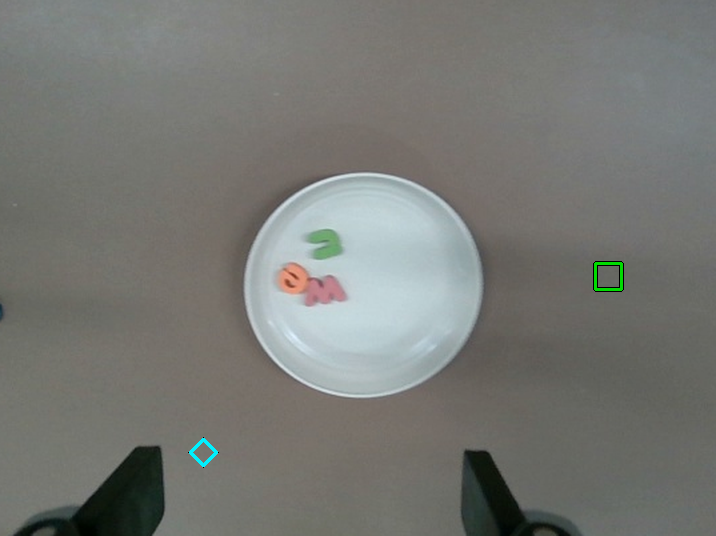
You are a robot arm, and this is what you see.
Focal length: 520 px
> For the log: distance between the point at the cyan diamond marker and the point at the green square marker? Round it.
42 cm.
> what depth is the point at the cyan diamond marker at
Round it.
50 cm.
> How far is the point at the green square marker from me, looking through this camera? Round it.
46 cm.
